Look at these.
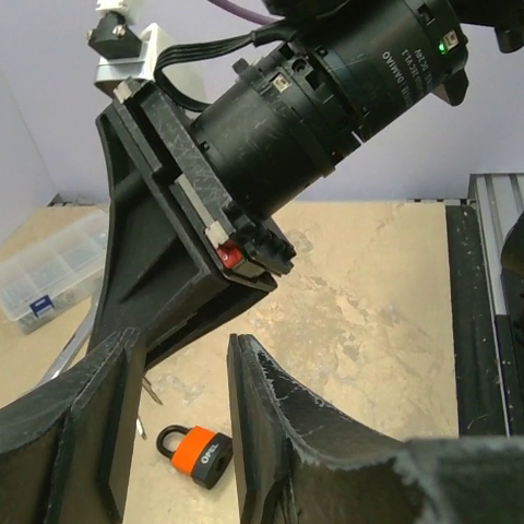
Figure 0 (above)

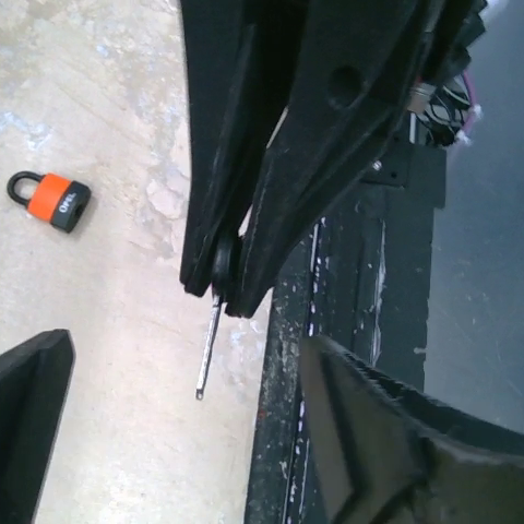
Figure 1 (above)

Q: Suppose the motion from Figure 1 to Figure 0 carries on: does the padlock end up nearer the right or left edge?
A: right
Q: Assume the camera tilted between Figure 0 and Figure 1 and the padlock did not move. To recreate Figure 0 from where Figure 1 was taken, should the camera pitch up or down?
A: up
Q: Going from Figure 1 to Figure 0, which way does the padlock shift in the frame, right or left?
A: right
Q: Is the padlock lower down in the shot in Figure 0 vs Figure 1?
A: yes
